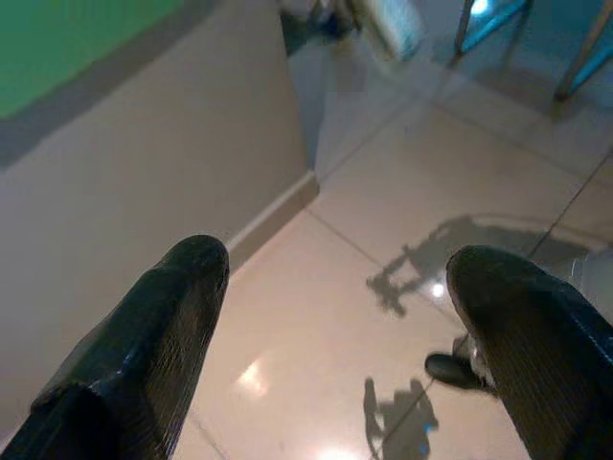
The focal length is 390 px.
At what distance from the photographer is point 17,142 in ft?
1.512

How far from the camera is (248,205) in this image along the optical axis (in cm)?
88.7

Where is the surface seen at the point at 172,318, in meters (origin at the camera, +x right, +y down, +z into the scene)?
(-0.024, 0.015, 0.067)

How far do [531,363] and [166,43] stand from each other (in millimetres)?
587

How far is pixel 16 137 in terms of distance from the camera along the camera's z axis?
0.457m

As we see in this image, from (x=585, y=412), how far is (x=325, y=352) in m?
0.803

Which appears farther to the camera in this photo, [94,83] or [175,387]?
[94,83]

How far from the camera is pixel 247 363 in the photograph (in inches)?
32.82

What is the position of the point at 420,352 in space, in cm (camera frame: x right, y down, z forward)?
(22.9, 25.4, 81.1)

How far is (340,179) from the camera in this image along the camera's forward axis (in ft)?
3.393

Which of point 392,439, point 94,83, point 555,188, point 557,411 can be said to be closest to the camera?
point 557,411

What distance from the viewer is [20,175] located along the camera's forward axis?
486 millimetres

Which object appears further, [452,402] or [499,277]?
[452,402]

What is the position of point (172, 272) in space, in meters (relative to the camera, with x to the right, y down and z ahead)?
(-0.027, 0.008, 0.077)

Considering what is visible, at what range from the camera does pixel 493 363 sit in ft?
0.268

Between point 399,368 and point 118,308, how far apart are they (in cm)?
80.8

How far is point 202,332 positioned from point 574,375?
0.067 m

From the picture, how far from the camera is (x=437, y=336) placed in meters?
0.823

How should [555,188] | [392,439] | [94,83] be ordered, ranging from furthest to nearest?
[555,188] → [392,439] → [94,83]

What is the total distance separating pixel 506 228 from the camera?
92.9 cm

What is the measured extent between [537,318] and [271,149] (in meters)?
0.802

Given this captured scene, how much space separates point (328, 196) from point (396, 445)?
22.67 inches
